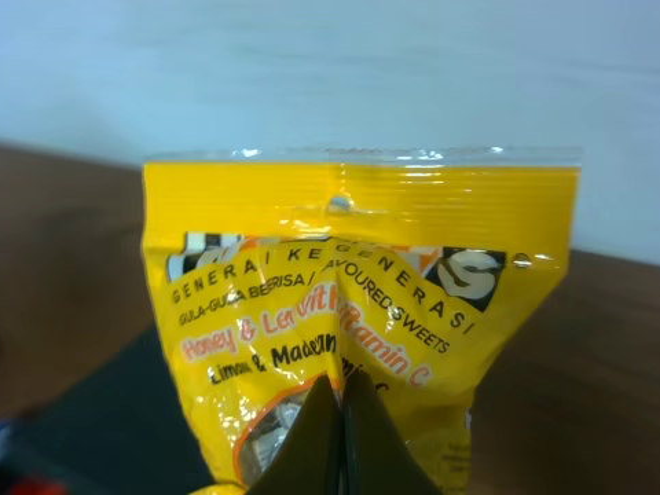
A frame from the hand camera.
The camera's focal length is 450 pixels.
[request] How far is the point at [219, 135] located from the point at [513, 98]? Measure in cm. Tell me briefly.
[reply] That's roughly 29.5 cm.
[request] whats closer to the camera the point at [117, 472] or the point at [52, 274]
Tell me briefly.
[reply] The point at [117, 472] is closest.
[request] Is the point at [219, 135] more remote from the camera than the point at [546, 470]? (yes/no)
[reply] Yes
